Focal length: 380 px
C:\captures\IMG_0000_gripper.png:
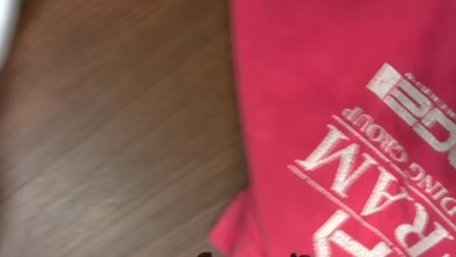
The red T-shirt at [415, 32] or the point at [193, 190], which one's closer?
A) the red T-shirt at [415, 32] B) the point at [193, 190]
A)
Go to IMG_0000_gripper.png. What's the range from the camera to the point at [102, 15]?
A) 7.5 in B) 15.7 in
A)
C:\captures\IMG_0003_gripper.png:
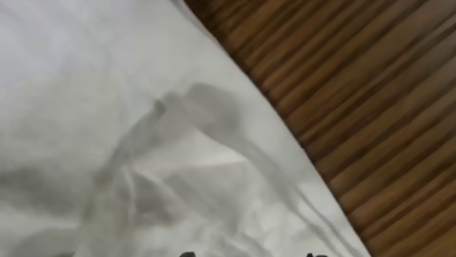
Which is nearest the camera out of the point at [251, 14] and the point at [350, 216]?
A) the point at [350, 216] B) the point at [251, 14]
B)
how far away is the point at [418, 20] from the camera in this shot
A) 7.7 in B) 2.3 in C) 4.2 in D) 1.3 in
C)
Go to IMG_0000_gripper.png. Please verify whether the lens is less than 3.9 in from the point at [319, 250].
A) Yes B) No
B)
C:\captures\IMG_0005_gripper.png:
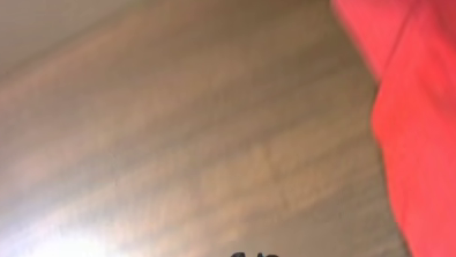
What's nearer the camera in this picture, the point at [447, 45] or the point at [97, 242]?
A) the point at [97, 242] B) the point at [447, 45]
B)
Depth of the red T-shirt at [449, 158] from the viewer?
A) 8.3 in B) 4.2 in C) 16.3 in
C)
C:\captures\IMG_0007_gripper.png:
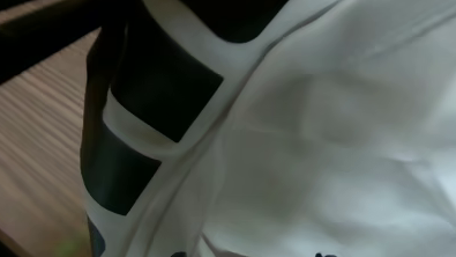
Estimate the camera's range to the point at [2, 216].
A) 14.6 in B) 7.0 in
A)
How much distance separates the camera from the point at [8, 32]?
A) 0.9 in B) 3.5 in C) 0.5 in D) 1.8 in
B)
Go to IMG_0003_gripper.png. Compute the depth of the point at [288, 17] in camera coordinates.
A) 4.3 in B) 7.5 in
A)
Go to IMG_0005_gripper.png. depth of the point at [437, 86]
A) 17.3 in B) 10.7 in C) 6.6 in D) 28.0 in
A)
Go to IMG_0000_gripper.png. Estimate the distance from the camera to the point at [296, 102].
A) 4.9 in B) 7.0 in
B)
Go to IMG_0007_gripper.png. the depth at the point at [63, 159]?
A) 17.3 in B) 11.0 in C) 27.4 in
B)
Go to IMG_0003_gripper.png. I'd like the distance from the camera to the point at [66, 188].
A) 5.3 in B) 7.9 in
A)
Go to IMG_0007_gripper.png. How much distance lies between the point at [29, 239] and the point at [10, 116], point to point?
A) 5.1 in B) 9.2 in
A)
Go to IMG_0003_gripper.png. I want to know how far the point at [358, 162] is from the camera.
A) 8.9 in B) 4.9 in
B)
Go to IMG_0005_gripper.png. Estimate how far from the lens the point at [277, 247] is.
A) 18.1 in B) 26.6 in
A)
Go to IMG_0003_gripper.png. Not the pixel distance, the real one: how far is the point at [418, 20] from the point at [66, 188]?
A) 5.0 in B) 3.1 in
A)
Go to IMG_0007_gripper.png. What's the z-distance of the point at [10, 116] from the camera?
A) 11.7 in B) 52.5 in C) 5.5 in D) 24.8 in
A)
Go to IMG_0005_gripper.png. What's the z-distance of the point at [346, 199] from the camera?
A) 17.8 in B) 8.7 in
A)
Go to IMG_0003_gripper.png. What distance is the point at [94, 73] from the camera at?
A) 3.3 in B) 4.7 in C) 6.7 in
B)
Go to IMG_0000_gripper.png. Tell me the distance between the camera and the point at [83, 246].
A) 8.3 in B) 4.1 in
A)
